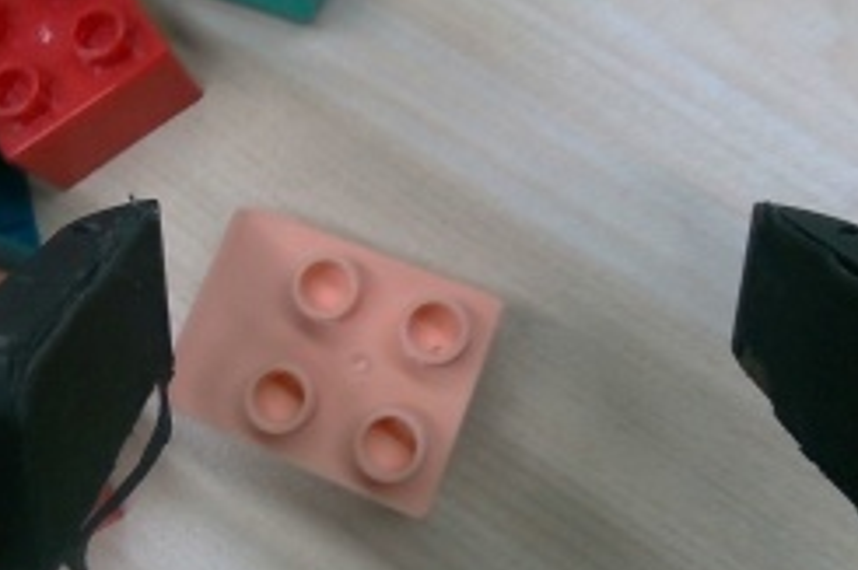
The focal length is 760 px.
Query: Would a 7.7 cm slot accommodate the pink brick widthwise? Return a boolean.
Result: True
Query: Guess how far the pink brick is from the lens. A rough figure will do.
Result: ~11 cm.
